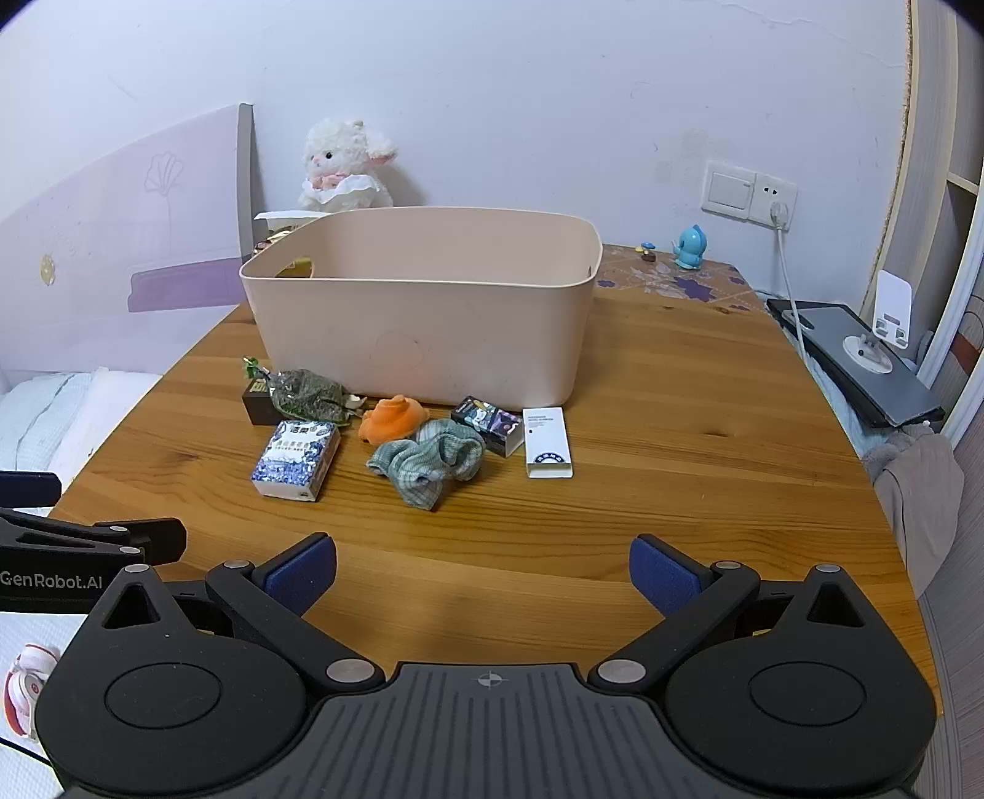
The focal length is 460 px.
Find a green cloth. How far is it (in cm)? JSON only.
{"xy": [442, 450], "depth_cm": 27.7}
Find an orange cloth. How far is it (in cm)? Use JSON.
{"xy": [394, 417], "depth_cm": 30.9}
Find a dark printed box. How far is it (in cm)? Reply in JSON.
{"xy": [500, 428], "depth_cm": 32.7}
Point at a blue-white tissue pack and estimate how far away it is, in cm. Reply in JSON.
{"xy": [292, 467], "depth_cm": 29.7}
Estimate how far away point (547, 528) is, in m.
0.288
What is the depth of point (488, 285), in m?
0.284
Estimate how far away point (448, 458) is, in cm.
27.8
